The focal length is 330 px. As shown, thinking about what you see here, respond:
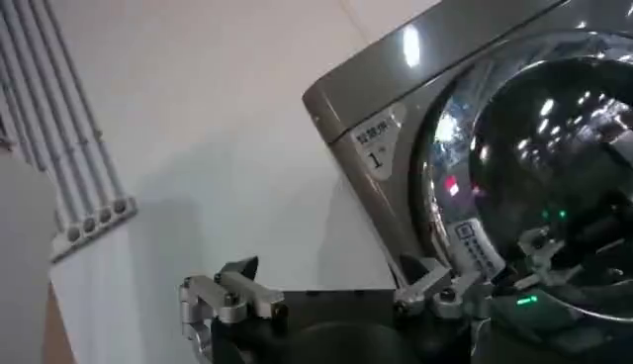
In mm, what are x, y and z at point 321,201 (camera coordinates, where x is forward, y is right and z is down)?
(1468, 20, 68)

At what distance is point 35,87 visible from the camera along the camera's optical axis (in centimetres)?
176.5

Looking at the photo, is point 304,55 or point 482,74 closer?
point 482,74

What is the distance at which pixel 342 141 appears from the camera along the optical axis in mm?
679

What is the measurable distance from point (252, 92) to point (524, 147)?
4.285 feet

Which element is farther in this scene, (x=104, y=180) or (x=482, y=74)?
(x=104, y=180)

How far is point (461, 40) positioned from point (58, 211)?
1.852 meters

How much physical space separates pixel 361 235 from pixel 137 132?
4.046ft

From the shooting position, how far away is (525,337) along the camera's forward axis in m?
0.548

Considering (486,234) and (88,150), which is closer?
(486,234)

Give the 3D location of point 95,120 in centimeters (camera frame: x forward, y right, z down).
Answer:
(169.8, -116.4, -34.6)

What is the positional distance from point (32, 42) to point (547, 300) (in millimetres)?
2582

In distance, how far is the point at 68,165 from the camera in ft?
5.386

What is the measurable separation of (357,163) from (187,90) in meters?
1.331

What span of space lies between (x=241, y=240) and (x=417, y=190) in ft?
3.383

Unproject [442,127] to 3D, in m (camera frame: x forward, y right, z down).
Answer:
(0.612, 0.235, -0.111)

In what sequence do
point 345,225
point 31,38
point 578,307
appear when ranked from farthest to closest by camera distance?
point 31,38, point 345,225, point 578,307

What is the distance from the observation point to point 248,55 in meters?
1.673

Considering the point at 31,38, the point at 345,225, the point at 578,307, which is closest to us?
the point at 578,307

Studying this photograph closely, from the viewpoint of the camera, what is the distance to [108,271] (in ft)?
4.999

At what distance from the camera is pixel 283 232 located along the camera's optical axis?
4.785 feet

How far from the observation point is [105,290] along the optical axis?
1.508m

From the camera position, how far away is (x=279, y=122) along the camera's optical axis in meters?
1.575
